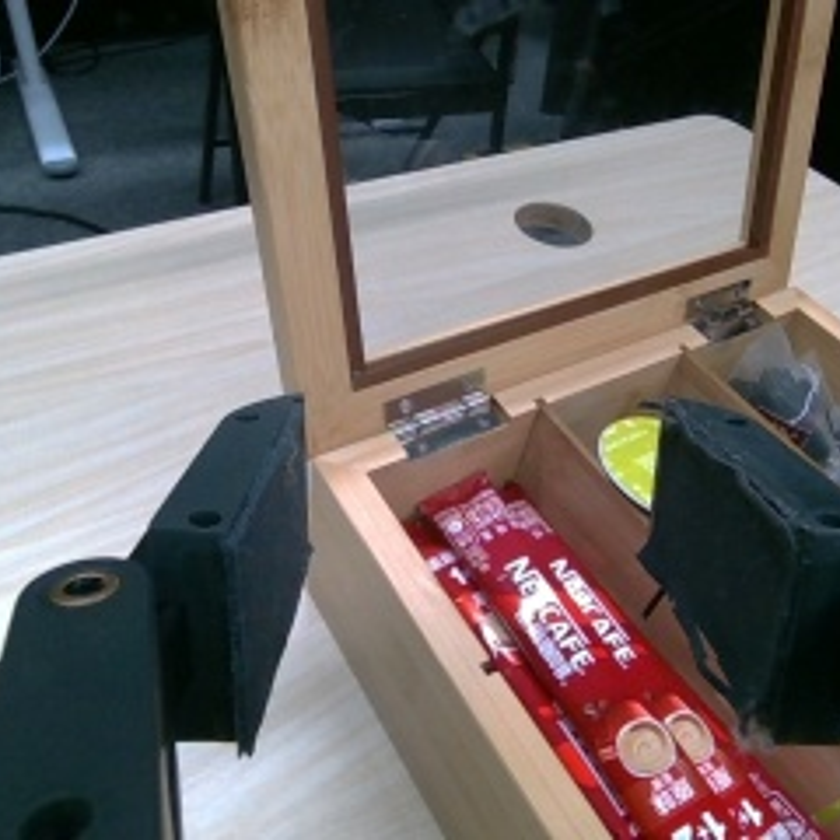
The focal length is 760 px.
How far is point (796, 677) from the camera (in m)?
0.08
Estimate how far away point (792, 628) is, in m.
0.07
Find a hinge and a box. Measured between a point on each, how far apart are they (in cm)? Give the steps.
Hinge: at (442, 414), depth: about 24.7 cm
Box: at (603, 344), depth: about 27.6 cm
Gap in the image plane: about 6.5 cm
Depth gap = 27.6 - 24.7 = 2.9 cm
Straight-line distance = sqrt(gap in the image plane^2 + depth gap^2) = sqrt(6.5^2 + 2.9^2) = 7.1 cm
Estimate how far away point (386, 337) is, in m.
0.23
